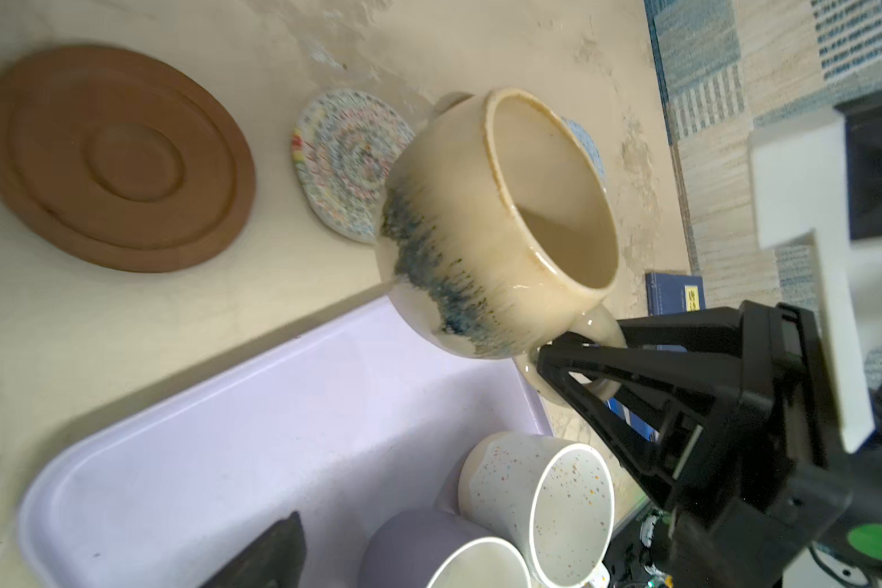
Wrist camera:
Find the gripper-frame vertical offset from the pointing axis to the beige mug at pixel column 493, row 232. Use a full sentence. The up/down offset of the beige mug at pixel column 493, row 232 from the tool axis, in the end effector's frame, is 57 mm up.
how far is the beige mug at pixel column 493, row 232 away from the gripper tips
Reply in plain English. Straight-line range from the fingertips to the beige mug at pixel column 493, row 232: 86 mm.
